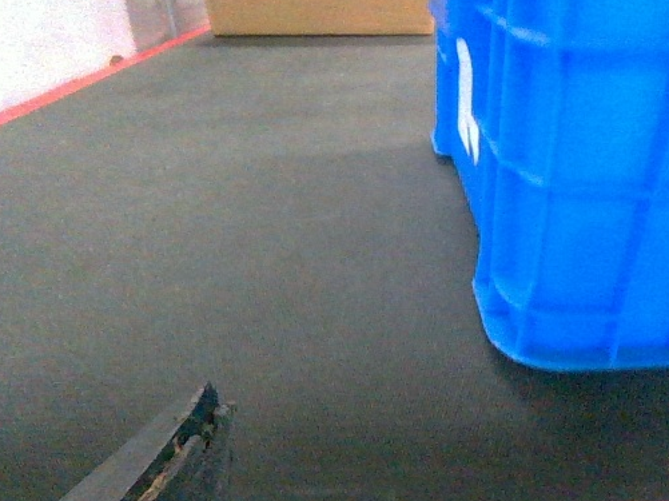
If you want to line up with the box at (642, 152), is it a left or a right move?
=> I'd say right.
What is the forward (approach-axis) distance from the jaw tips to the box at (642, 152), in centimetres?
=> That'd be 9.9 cm.
